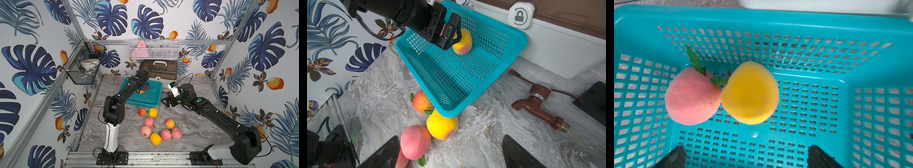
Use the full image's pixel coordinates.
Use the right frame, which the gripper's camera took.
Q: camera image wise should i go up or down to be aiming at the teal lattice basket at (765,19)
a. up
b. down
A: a. up
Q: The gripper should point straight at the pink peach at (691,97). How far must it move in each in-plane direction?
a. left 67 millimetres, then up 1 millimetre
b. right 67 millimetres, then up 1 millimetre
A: a. left 67 millimetres, then up 1 millimetre
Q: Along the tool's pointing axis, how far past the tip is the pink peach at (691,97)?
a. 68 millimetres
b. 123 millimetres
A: a. 68 millimetres
